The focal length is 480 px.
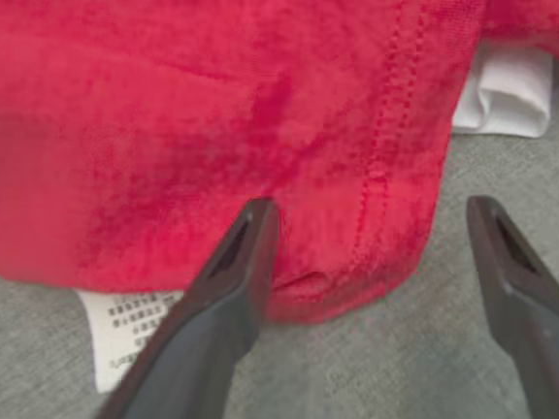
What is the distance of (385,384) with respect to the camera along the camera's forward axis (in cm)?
10.8

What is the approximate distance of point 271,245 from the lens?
0.098 m

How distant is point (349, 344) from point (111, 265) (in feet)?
0.177

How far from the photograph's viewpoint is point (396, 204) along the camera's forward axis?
103 mm

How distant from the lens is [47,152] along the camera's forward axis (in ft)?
0.343

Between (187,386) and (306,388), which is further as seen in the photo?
(306,388)

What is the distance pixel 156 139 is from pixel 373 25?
0.049 meters

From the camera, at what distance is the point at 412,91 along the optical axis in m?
0.096

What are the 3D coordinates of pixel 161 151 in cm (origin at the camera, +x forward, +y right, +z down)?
(10.2, -2.3, -1.2)

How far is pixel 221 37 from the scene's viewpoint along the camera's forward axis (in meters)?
0.102

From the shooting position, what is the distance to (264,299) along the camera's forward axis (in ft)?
0.300

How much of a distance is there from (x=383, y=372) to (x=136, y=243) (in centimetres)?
6.0

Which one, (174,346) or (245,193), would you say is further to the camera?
(245,193)

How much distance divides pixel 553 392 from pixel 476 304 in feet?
0.157

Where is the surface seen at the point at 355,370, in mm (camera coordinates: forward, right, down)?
(110, 17, 36)

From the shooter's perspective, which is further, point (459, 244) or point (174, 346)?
point (459, 244)

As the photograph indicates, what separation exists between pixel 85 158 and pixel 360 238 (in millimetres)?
57

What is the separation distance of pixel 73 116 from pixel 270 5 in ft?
0.147

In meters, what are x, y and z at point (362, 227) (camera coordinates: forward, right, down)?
(0.104, 0.018, 0.004)

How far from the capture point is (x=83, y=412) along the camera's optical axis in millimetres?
117

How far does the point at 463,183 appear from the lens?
0.117 meters
